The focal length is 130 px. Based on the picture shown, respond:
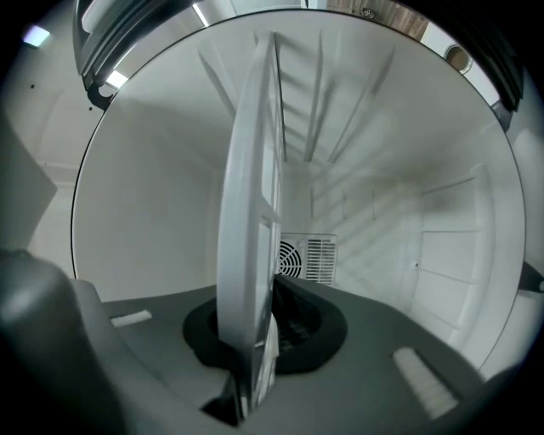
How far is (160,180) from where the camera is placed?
13.4 cm

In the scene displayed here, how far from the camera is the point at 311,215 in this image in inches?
8.26

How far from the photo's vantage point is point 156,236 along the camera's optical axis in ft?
0.45

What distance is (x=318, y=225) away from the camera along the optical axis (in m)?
0.21

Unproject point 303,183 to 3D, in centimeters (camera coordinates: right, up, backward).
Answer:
(5.5, 5.3, -21.3)

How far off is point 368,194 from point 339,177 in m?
0.06

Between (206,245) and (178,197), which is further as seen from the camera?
(206,245)

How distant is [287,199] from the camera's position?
0.21 meters

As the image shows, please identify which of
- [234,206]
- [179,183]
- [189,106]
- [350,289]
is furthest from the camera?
[350,289]

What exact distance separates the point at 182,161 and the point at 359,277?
351 millimetres

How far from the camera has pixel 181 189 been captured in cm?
17.1

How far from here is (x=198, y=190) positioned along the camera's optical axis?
0.21 meters

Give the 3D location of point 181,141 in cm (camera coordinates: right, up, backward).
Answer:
(-12.2, 10.1, -14.1)

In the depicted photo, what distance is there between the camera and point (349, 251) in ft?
0.65

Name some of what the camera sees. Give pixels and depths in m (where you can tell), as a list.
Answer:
- round fan vent (291, 258): 0.203 m
- shelf (250, 188)

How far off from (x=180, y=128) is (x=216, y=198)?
136 mm

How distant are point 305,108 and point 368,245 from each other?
23.3 cm

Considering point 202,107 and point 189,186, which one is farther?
point 189,186
